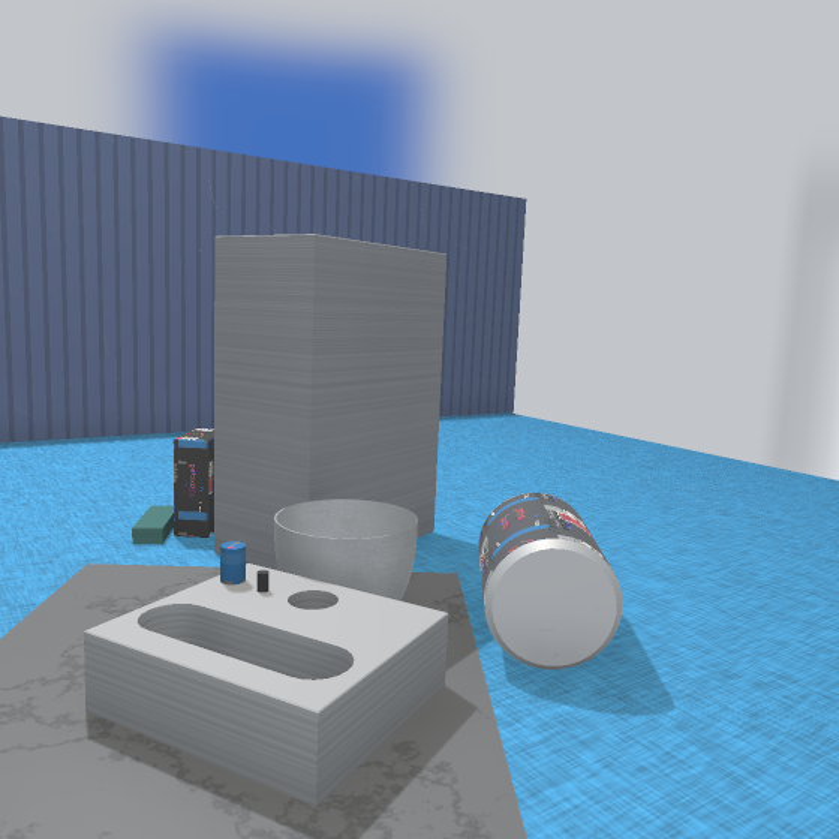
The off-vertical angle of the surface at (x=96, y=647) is 0 degrees.
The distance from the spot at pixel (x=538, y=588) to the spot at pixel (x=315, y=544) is 12.6 cm.
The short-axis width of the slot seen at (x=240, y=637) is 3.4 cm.
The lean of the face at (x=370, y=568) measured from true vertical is 5 degrees.
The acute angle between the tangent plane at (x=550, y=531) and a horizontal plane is 3 degrees.
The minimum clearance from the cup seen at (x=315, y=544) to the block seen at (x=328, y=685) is 0.5 cm.
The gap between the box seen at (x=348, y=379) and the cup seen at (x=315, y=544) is 1.4 cm.
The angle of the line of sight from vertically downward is 82 degrees.
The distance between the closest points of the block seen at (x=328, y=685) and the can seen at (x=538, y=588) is 3.1 cm.
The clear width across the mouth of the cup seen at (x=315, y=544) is 8.6 cm.
